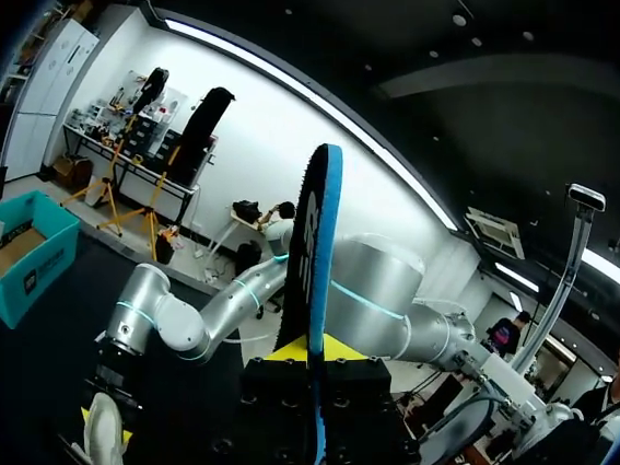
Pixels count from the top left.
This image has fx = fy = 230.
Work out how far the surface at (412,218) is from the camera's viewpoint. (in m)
3.868 m.
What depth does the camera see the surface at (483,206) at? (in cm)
Depth: 314.7 cm.
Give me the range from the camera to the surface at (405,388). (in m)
The camera is 2.290 m from the surface at (405,388).
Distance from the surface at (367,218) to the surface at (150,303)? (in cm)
Roughly 347.7 cm.
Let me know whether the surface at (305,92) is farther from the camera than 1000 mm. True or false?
True.
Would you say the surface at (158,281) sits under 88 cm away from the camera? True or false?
True.
